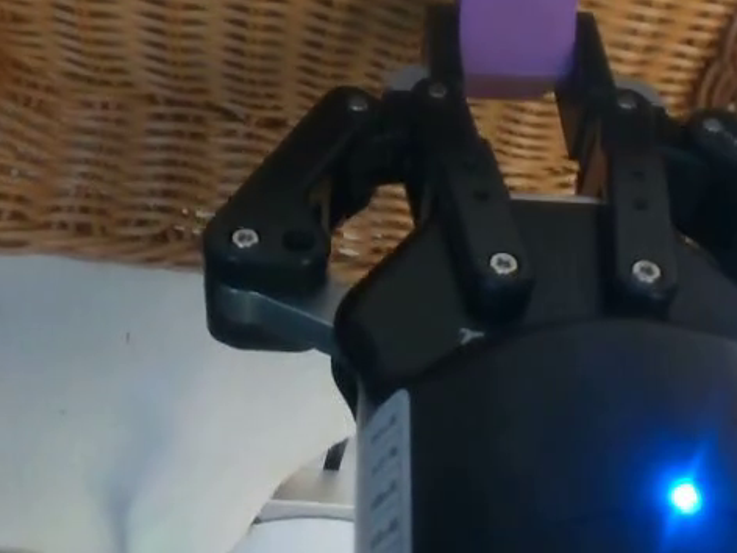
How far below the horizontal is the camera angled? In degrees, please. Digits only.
46
